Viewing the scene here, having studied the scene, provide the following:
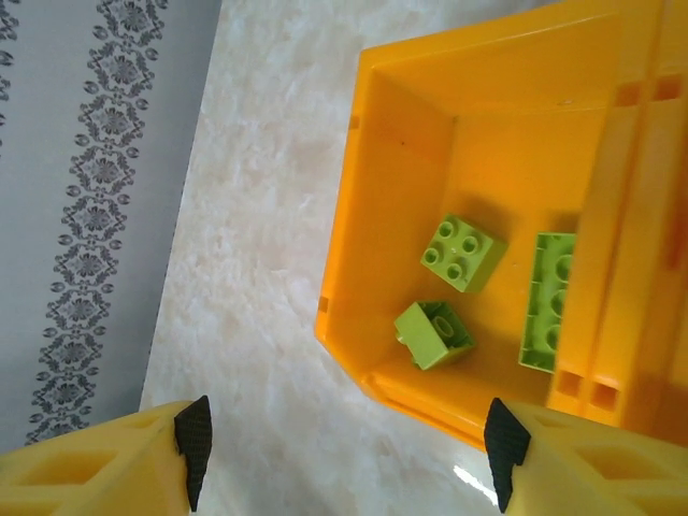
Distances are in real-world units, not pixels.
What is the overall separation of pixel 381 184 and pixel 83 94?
1.409ft

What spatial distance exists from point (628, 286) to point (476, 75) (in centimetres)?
11.3

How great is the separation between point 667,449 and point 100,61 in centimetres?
57.8

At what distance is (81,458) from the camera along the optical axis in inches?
2.77

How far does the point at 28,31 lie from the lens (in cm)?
42.2

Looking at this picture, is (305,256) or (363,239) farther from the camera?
(305,256)

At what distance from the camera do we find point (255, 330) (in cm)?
38.2

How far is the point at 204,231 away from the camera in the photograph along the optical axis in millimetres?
462

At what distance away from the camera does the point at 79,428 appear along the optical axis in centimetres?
57.1

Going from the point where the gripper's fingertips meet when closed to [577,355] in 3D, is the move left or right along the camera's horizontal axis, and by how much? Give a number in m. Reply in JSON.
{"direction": "right", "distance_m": 0.070}

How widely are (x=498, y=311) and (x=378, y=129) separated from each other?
11.3 centimetres

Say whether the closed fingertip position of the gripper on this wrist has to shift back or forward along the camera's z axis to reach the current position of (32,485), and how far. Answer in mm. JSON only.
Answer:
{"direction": "back", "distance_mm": 34}

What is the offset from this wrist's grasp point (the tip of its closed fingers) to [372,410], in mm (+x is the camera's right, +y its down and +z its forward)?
(18, 63, 189)

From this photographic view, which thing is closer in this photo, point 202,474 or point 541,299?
point 202,474

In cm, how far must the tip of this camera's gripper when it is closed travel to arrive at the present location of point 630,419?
9.1

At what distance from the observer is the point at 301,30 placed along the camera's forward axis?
1.203ft

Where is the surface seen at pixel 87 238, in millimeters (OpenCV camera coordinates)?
(-315, -30, 514)

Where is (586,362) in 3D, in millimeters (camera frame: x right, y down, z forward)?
(72, 30, 125)

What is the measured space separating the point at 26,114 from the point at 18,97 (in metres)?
0.02

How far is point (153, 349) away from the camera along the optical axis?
0.53 metres

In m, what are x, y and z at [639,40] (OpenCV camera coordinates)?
(0.086, -0.065, 0.122)

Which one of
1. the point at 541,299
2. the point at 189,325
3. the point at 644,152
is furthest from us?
the point at 189,325

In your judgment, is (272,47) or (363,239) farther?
(272,47)

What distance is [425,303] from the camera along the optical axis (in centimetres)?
22.9

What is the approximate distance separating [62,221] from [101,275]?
8.2cm

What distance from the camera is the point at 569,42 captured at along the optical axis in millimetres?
146

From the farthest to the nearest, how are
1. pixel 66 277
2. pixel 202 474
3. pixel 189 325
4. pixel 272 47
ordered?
pixel 66 277
pixel 189 325
pixel 272 47
pixel 202 474
